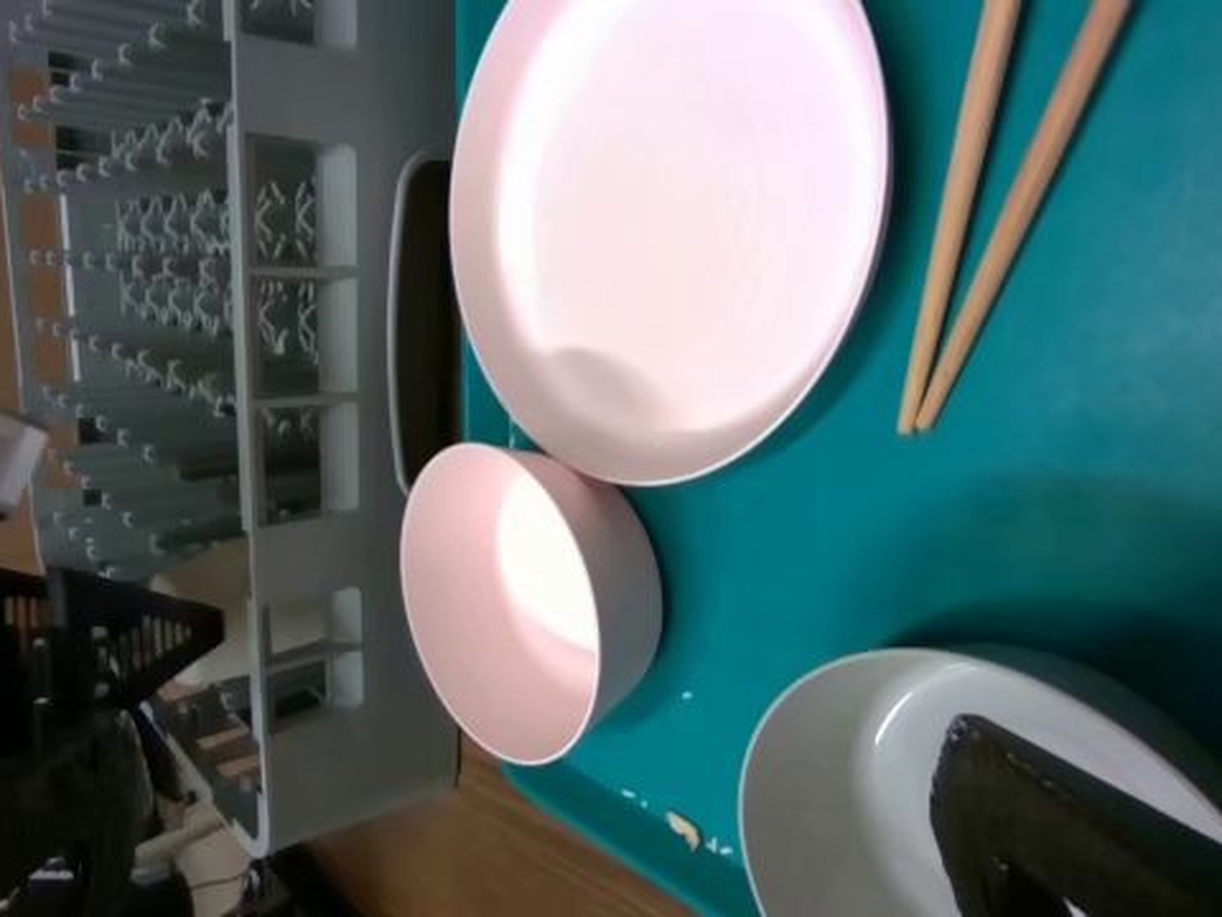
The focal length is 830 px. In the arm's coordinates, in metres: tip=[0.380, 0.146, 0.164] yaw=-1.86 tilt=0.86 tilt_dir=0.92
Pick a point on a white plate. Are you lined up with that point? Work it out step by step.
White plate: at (670, 166)
Where the gripper would land if lowered vertically: (1026, 524)
Offset right in the picture ≈ -0.117 m
Offset up in the picture ≈ 0.101 m
Picture right, in the arm's axes = (cos(yaw), sin(yaw)) = (cos(-1.86), sin(-1.86)) = (-0.285, -0.958)
Picture up, in the arm's axes = (-sin(yaw), cos(yaw)) = (0.958, -0.285)
Move = offset right × picture right + offset up × picture up = -0.117 × (-0.285, -0.958) + 0.101 × (0.958, -0.285) = (0.130, 0.083) m
Target = tip + move = (0.380, 0.146) + (0.130, 0.083) = (0.510, 0.229) m
Distance to move = √(0.130² + 0.083²) = 0.154 m
Lined up (within 0.02 m)? 0.154 ≥ 0.02, so no
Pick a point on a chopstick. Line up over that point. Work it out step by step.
Chopstick: at (1019, 220)
Where the gripper would land if lowered vertically: (1026, 524)
Offset right in the picture ≈ -0.005 m
Offset up in the picture ≈ 0.075 m
Picture right, in the arm's axes = (cos(yaw), sin(yaw)) = (cos(-1.86), sin(-1.86)) = (-0.285, -0.958)
Picture up, in the arm's axes = (-sin(yaw), cos(yaw)) = (0.958, -0.285)
Move = offset right × picture right + offset up × picture up = -0.005 × (-0.285, -0.958) + 0.075 × (0.958, -0.285) = (0.073, -0.017) m
Target = tip + move = (0.380, 0.146) + (0.073, -0.017) = (0.453, 0.129) m
Distance to move = √(0.073² + (-0.017)²) = 0.075 m
Lined up already (within 0.02 m)? 0.075 ≥ 0.02, so no
